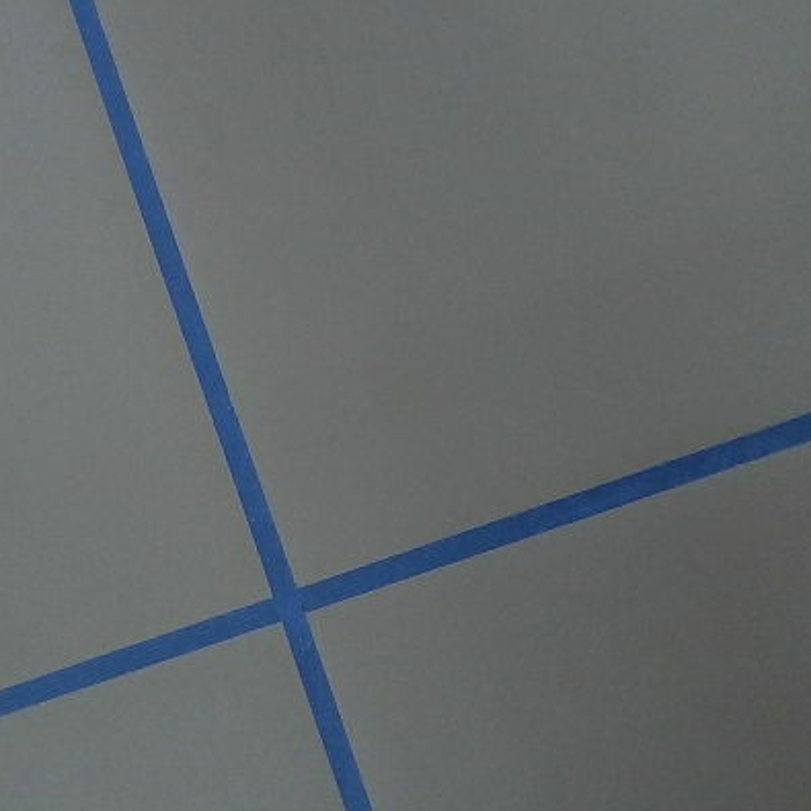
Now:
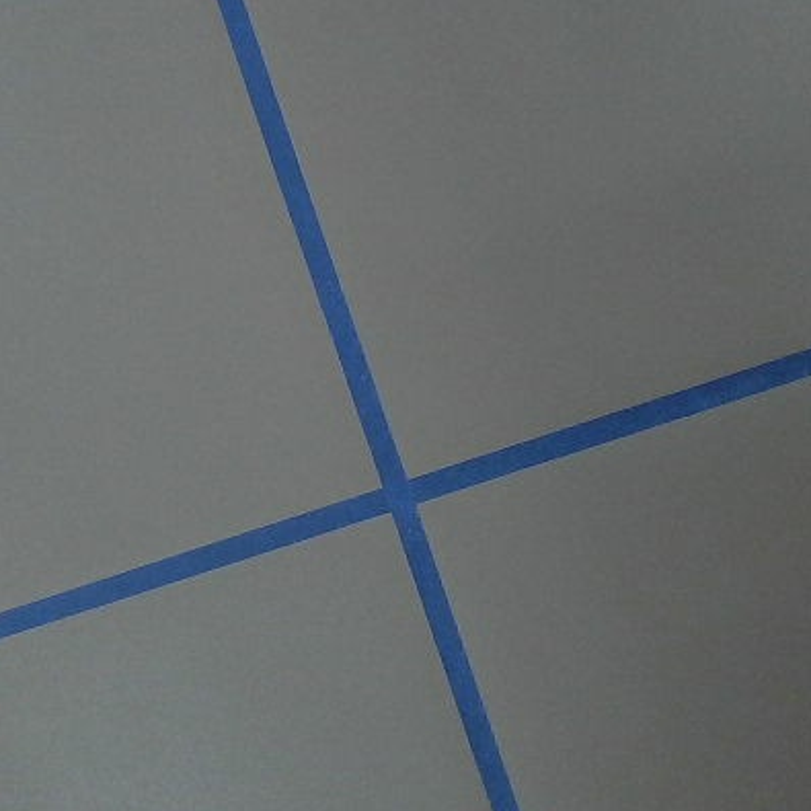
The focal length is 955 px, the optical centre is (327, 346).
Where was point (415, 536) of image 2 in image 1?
[306, 646]
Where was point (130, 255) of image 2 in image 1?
[30, 370]
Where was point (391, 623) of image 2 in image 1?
[283, 736]
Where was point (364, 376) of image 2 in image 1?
[253, 486]
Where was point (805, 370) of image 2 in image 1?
[688, 476]
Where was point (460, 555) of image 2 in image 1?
[351, 666]
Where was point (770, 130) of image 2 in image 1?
[641, 239]
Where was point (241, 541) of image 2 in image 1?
[135, 652]
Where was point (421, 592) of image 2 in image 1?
[313, 704]
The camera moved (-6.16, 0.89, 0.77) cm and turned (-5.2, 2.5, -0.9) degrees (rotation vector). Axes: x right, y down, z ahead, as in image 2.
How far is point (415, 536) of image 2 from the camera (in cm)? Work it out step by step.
Match in image 1: (306, 646)
Lens distortion: small
Corrected for the turn = (306, 646) rotated by (5.2, -2.5, 0.9) degrees = (261, 553)
Parallax in x = 261 - 415 = -154 px
Pixels from centre = 261 - 327 = -66 px
Depth = (focal length * move right - pixels from centre * move ahead) / parallax = (955 * (-6.16) - (-66) * 0.77) / (-154) = (-5882.8 - (-50.82)) / (-154) = -5831.98 / (-154) = 37.9 cm
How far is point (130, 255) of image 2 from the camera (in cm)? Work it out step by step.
Match in image 1: (30, 370)
Lens distortion: small
Corrected for the turn = (30, 370) rotated by (5.2, -2.5, 0.9) degrees = (-17, 278)
Parallax in x = -17 - 130 = -147 px
Pixels from centre = -17 - 327 = -344 px
Depth = (focal length * move right - pixels from centre * move ahead) / parallax = (955 * (-6.16) - (-344) * 0.77) / (-147) = (-5882.8 - (-264.88)) / (-147) = -5617.92 / (-147) = 38.2 cm
